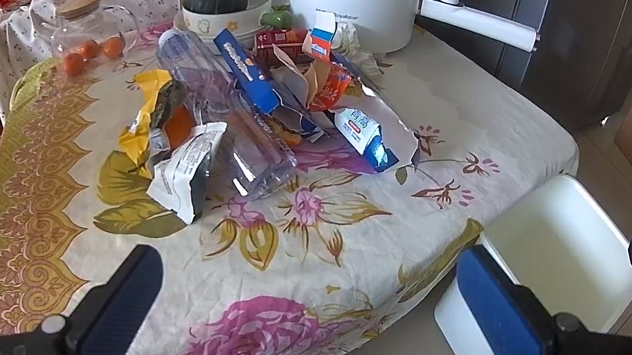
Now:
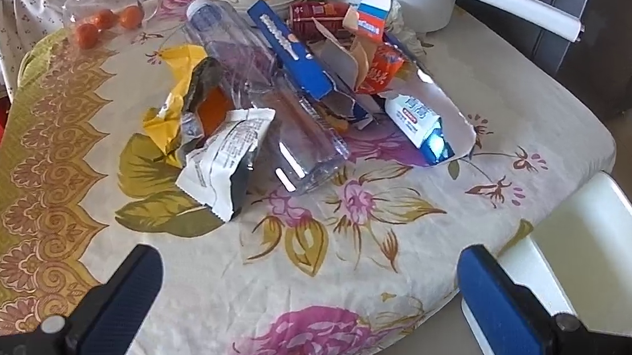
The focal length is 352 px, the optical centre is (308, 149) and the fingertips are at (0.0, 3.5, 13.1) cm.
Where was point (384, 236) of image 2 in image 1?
[330, 235]
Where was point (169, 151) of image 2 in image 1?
[140, 163]
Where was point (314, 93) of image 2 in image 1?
[263, 108]
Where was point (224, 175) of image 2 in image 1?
[184, 181]
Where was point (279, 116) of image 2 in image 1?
[233, 129]
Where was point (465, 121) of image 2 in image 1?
[406, 128]
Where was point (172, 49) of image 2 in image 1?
[144, 73]
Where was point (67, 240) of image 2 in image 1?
[51, 241]
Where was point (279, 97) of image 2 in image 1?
[235, 114]
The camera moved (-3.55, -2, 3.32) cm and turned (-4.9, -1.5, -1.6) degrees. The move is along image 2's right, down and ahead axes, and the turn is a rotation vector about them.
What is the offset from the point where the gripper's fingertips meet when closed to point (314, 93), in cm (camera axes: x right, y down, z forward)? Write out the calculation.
Same point in image 1: (263, 108)
Lens distortion: small
Corrected for the turn = (263, 108) rotated by (4.9, 1.5, 1.6) degrees = (273, 76)
Disparity in x = 273 − 314 = -41 px
Pixels from centre = 273 − 308 = -35 px
Depth = (focal length × move right − pixels from centre × move ahead) / disparity = (352 × (-3.55) − (-35) × 3.32) / (-41) = (-1249.6 − (-116.2)) / (-41) = -1133.4 / (-41) = 27.6 cm
Right of the camera = (x − centre x) × depth / focal length = (314 − 308) × 27.6 / 352 = 0.5 cm
Down from the camera = (y − centre y) × depth / focal length = (93 − 149) × 27.6 / 352 = -4.4 cm
From the fingertips = (right, down, depth) − fingertips = (0.5, -4.4, 27.6) − (0.0, 3.5, 13.1) = (0.5, -7.9, 14.5) cm
Between the fingers? no
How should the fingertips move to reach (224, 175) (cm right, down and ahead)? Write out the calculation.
Same point in image 1: (184, 181)
Lens distortion: too large to triangulate
Depth by eye ≈ 25.9 cm
Right of the camera = (x − centre x) × depth / focal length = (224 − 308) × 25.9 / 352 = -6.2 cm
Down from the camera = (y − centre y) × depth / focal length = (175 − 149) × 25.9 / 352 = 1.9 cm
From the fingertips = (right, down, depth) − fingertips = (-6.2, 1.9, 25.9) − (0.0, 3.5, 13.1) = (-6.2, -1.6, 12.8) cm
Between the fingers? no
